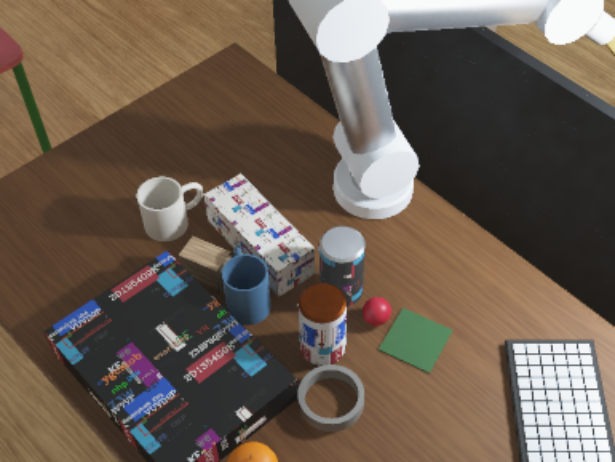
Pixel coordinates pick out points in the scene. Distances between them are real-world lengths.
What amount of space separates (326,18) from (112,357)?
0.540m

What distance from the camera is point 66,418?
7.134 feet

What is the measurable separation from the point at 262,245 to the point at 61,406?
1075mm

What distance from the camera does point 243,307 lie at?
1304 mm

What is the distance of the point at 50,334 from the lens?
127.0cm

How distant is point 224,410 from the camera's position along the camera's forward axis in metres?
1.192

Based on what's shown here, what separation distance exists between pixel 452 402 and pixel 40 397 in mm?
1295

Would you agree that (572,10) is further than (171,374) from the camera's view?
Yes

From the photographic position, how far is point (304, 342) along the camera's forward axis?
1.264 meters

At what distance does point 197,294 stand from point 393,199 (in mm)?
358

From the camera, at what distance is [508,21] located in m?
1.307

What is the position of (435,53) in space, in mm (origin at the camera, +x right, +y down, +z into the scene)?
(210, -290, 1473)

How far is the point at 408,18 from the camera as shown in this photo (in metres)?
1.200

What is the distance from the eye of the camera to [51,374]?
129.4 cm

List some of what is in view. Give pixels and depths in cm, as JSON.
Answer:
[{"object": "mug", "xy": [170, 218], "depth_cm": 140.2}, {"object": "box", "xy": [173, 370], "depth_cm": 123.1}, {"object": "block", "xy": [205, 262], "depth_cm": 134.0}]

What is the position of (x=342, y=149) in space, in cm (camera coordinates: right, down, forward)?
(5.6, -12.9, 142.4)
